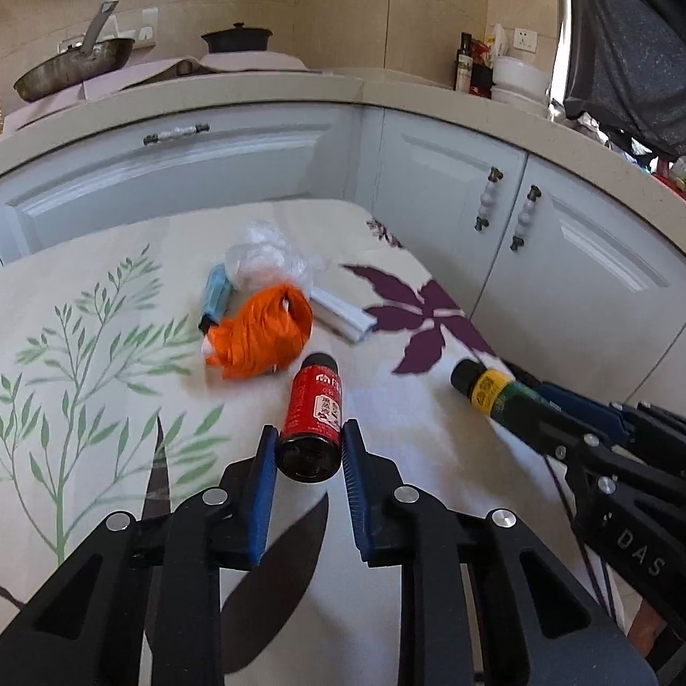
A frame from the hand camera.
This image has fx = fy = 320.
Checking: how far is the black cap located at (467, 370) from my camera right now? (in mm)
Approx. 154 mm

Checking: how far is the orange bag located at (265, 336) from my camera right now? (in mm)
Approx. 152 mm

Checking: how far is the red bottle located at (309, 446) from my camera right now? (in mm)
Approx. 107 mm

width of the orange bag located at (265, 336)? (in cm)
Approx. 3.7 cm

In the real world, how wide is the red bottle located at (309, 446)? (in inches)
Approx. 0.8 in

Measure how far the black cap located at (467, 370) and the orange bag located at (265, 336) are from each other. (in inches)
Approx. 4.1 in

